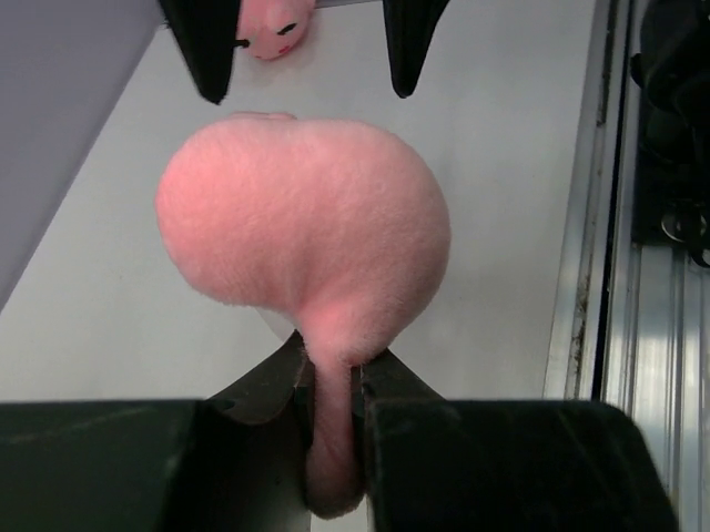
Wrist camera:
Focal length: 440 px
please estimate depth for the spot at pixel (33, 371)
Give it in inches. 21.0
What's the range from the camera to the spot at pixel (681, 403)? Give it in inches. 12.1
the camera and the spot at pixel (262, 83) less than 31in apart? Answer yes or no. Yes.
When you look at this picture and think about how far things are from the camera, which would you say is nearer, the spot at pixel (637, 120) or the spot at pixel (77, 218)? spot at pixel (637, 120)
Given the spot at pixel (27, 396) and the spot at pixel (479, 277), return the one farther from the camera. spot at pixel (27, 396)
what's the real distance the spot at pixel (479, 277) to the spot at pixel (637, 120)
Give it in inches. 8.4
